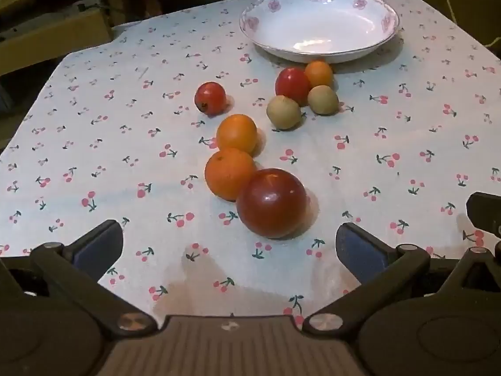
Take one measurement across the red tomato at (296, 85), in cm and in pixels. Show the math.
Real span ~ 2.9 cm
Edges: (278, 76), (309, 91)
Apparent span = sqrt((309 - 278)**2 + (91 - 76)**2) = 34 px
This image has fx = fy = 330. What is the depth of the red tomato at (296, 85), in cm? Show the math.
Depth = focal length * real span / apparent span = 330 * 2.9 / 34 = 28.1 cm
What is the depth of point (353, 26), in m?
0.36
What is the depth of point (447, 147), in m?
0.22
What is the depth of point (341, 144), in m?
0.24
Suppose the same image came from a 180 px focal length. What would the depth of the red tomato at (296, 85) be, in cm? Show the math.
Depth = focal length * real span / apparent span = 180 * 2.9 / 34 = 15.4 cm
